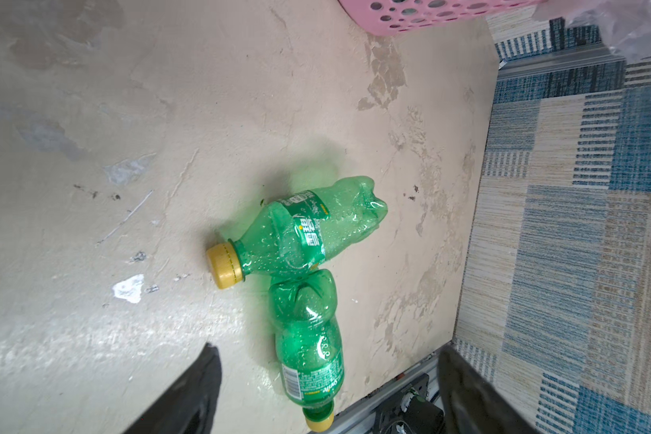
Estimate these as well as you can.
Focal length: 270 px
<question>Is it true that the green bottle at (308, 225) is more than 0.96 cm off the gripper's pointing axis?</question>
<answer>yes</answer>
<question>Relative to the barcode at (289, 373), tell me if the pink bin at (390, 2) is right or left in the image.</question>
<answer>right</answer>
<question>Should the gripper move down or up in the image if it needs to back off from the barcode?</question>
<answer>up</answer>
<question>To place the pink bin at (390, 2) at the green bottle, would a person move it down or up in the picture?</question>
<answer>down</answer>
